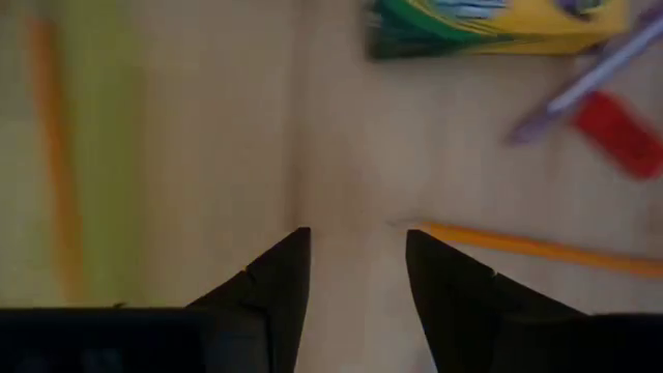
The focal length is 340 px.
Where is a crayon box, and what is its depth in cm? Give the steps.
Pixel: (497, 25)
Opposite edges: (366, 30), (625, 30)
Span in the image = 625 − 366 = 259 px
Real span ≈ 10.9 cm
Depth = focal length × real span / span in the image = 340 × 10.9 / 259 = 14.3 cm
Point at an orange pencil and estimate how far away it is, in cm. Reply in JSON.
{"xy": [52, 155], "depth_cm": 14.0}
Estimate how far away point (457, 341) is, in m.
0.074
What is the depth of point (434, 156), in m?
0.161
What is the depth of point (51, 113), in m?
0.139
